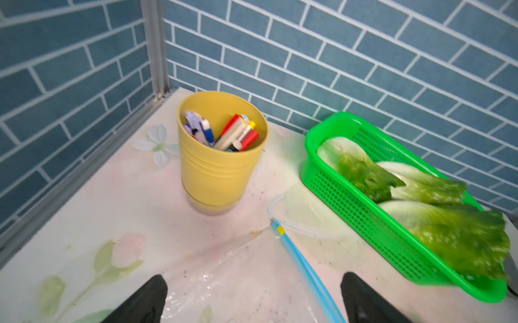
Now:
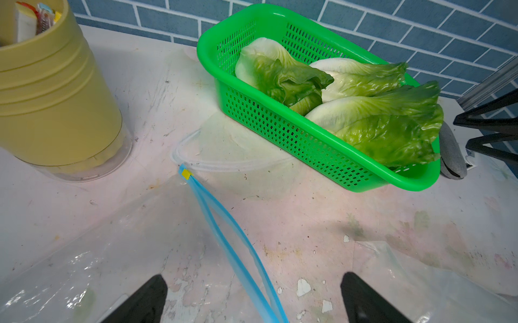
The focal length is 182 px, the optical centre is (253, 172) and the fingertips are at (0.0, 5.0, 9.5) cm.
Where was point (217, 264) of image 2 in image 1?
[300, 315]
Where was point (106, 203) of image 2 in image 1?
[221, 237]
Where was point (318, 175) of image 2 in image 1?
[380, 258]
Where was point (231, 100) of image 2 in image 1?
[318, 179]
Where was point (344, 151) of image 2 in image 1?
[417, 247]
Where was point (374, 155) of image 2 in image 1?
[444, 258]
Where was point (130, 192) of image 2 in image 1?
[237, 232]
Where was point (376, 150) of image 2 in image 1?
[445, 254]
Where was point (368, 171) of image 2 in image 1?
[437, 270]
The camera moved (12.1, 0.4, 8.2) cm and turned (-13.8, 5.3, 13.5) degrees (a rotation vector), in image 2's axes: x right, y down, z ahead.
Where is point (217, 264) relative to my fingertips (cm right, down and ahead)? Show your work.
In image 1: (300, 315)
Lens distortion: small
Without the rotation = (300, 315) rotated by (13.8, -5.3, -13.5) degrees = (300, 242)
Parallax in x = 300 − 217 = 83 px
Pixels from centre = 300 − 253 = 47 px
Depth = (focal length × move right − pixels from centre × move ahead) / parallax = (182 × 12.1 − 47 × 8.2) / 83 = (2202.2 − 385.4) / 83 = 1816.8 / 83 = 21.9 cm
Right of the camera ≈ -4.3 cm
Down from the camera ≈ 10.3 cm
Offset = (right, down, depth) − fingertips = (-4.3, 10.3, 21.9) − (0.0, 5.0, 9.5) = (-4.3, 5.3, 12.4) cm
Would closing now pinch that exact spot? no
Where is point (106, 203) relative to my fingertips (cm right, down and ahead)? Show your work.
In image 1: (221, 237)
Lens distortion: small
Without the rotation = (221, 237) rotated by (13.8, -5.3, -13.5) degrees = (216, 199)
Parallax in x = 216 − 106 = 110 px
Pixels from centre = 216 − 253 = -37 px
Depth = (focal length × move right − pixels from centre × move ahead) / parallax = (182 × 12.1 − (-37) × 8.2) / 110 = (2202.2 − (-303.4)) / 110 = 2505.6 / 110 = 22.8 cm
Right of the camera ≈ -18.5 cm
Down from the camera ≈ 3.6 cm
Offset = (right, down, depth) − fingertips = (-18.5, 3.6, 22.8) − (0.0, 5.0, 9.5) = (-18.5, -1.4, 13.3) cm
Would closing now pinch that exact spot? no
